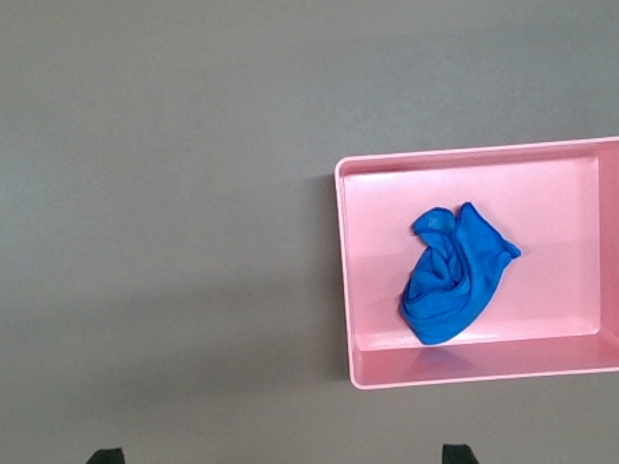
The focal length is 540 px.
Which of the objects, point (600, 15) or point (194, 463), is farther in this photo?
point (194, 463)

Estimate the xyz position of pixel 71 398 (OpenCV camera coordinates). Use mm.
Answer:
(-301, 211, 667)

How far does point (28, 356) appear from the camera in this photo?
0.664 m

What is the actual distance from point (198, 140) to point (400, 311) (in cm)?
31.4

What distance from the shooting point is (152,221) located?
2.105 feet

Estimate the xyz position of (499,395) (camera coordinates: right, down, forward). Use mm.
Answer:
(235, 202, 644)

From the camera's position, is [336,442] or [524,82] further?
[336,442]

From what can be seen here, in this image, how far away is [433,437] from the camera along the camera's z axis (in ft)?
2.140

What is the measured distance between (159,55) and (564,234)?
515mm

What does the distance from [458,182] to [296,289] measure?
0.228m

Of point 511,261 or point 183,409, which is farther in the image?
point 183,409

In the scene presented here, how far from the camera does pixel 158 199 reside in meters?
0.639

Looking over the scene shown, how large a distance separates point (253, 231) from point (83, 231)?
0.205m

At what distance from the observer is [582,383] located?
63.8cm

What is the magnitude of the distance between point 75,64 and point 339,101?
307 mm

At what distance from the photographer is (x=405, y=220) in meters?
0.633

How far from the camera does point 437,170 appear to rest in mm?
625

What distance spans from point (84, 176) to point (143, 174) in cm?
7.0

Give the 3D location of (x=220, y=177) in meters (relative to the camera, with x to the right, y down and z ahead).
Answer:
(-0.104, -0.063, 0.634)

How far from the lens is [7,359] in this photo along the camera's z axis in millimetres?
666

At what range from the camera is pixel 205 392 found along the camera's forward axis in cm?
65.9
